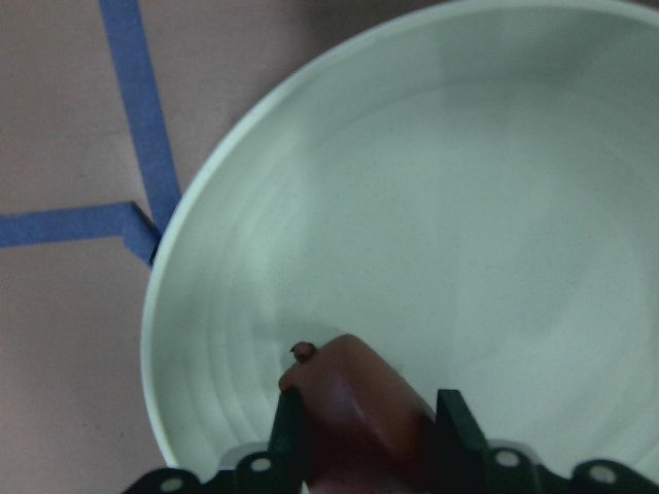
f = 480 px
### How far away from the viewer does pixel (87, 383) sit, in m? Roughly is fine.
0.16 m

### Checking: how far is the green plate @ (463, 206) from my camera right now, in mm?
144 mm

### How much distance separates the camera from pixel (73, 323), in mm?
154 mm

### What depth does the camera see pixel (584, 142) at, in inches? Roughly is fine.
5 in

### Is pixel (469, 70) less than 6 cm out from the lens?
no

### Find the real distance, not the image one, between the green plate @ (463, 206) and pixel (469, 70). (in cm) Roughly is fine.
4 cm

